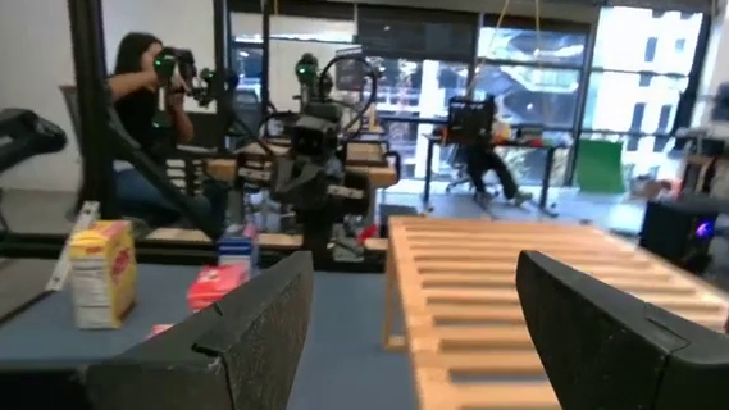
Q1. Teleop here, how wide is the yellow box at (101,245) so I can set the jaws? Tell me briefly.
A1. I'd say 7.8 cm.

Q2. I need the length of the yellow box at (101,245). Tell me briefly.
A2. Around 13.4 cm long.

Q3. What distance separates the yellow box at (101,245) from the red box at (218,279)? Tell me briefly.
A3. That's roughly 19.8 cm.

